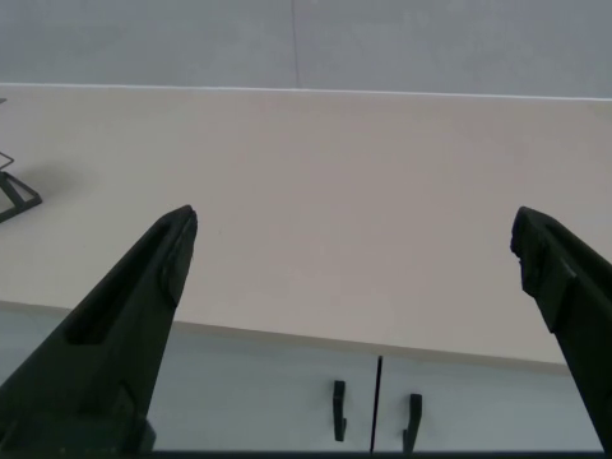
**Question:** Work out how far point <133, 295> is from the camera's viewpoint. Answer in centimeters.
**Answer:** 8.8

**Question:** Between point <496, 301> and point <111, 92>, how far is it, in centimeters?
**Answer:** 77.0

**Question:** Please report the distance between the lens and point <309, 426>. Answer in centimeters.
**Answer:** 49.0

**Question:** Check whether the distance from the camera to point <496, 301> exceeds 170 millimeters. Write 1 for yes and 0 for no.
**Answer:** 1

